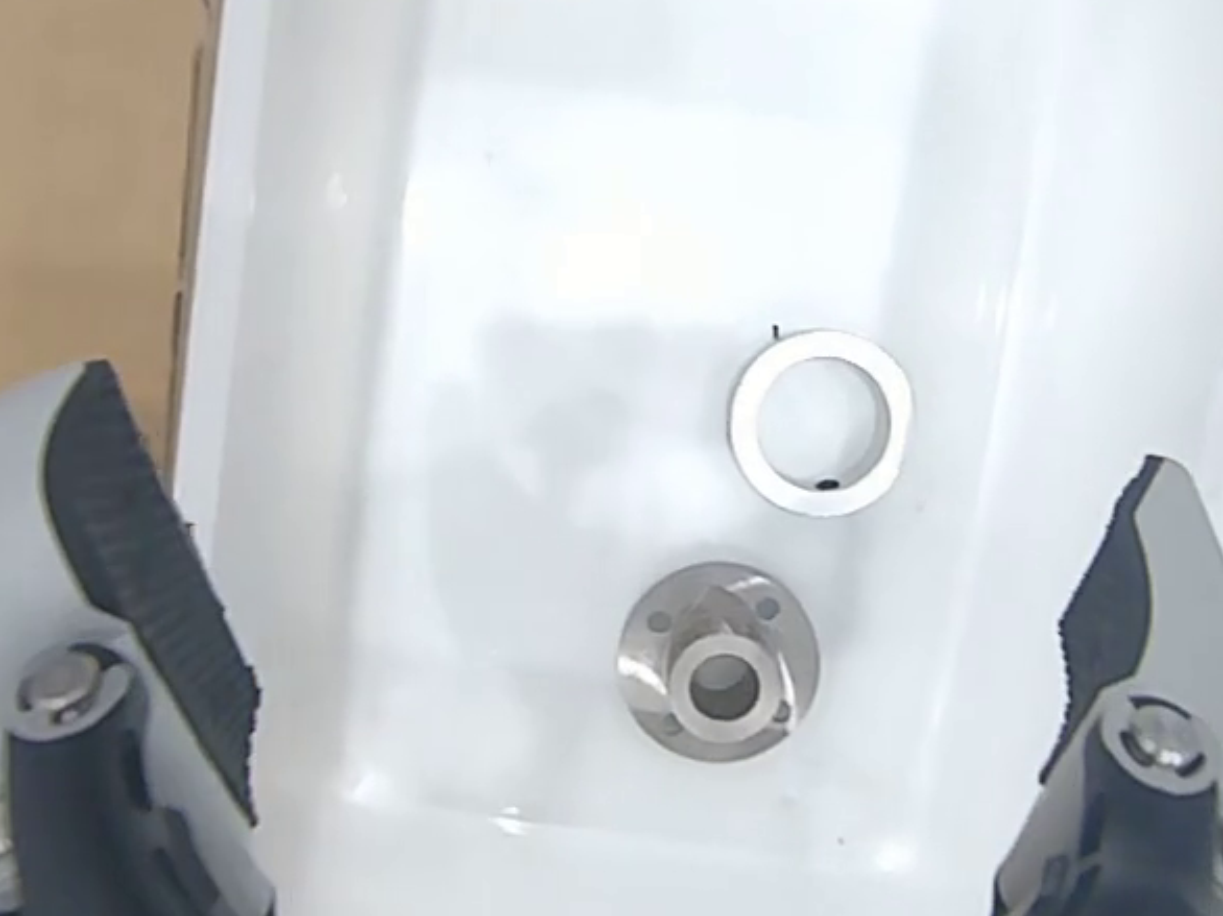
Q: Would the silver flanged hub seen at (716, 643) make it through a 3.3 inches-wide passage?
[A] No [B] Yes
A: [B] Yes
